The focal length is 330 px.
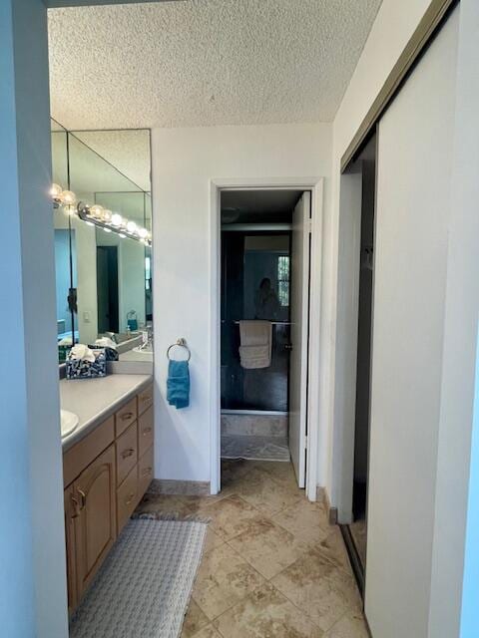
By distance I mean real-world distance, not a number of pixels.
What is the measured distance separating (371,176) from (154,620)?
8.55ft

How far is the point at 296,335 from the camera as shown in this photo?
252cm

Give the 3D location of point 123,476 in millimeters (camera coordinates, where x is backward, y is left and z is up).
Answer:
(-1785, 633, -856)

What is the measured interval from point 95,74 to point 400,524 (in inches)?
89.8

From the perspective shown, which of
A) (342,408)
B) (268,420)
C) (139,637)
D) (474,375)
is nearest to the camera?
(474,375)

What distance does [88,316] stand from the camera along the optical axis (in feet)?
7.60

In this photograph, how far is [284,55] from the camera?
4.83 feet

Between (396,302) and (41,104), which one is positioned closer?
(41,104)

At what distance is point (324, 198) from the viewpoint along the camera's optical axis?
2104mm

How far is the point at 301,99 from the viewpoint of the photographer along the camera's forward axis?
5.94 feet

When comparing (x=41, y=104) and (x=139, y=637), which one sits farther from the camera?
(x=139, y=637)

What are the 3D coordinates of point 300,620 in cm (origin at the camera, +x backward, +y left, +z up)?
(-142, -27, -131)

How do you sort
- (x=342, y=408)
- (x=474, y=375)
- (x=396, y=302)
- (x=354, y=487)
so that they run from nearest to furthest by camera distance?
1. (x=474, y=375)
2. (x=396, y=302)
3. (x=342, y=408)
4. (x=354, y=487)

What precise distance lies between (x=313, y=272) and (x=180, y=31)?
1.40 metres

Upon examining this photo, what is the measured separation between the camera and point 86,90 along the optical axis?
5.69 feet

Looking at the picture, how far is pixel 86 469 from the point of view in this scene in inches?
55.3

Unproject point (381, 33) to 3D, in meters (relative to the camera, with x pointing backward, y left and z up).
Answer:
(-1.22, -0.53, 1.06)

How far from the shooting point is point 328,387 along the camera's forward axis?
2.13 meters

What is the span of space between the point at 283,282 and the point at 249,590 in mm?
2662

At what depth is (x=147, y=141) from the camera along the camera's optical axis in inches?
85.2

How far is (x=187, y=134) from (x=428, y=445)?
218 cm

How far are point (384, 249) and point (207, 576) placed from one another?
1742mm

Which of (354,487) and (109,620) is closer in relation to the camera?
(109,620)
